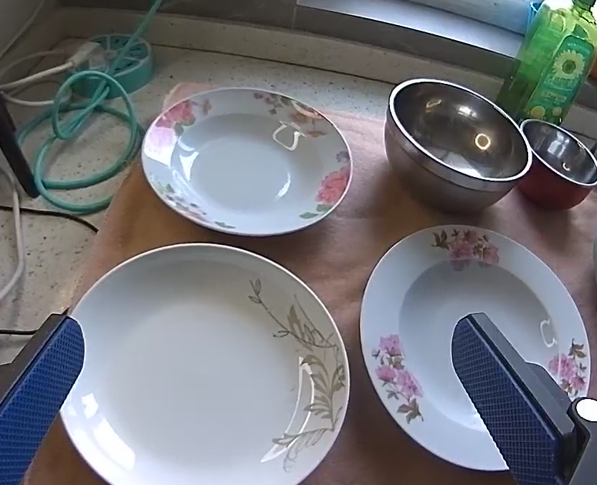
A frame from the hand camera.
What depth does the camera see the spot at pixel <38, 251> at in metres? No need to be exact. Reply in plain English.
Answer: Roughly 0.34 meters.
Could you estimate how far the spot at pixel <556, 368> is from the camera in metres? No need to be exact. Reply in plain English.
Answer: I'd say 0.30 meters.
Can you tell how far the spot at pixel <520, 84> is from the camera in metres? No need to be exact. Reply in plain English.
Answer: Depth: 0.51 meters.
Given the spot at pixel <474, 365> and the spot at pixel <398, 64>, return the one farther from the camera. Reply in plain English.
Answer: The spot at pixel <398, 64>, by depth.
Which is farther away in this picture, the spot at pixel <540, 283> or the spot at pixel <327, 142>? Reply in plain English.
Answer: It's the spot at pixel <327, 142>.
How long would a straight line from the spot at pixel <327, 142> to the spot at pixel <38, 251> be in metres? No need to be exact. Reply in plain English.
Answer: Roughly 0.28 meters in a straight line.
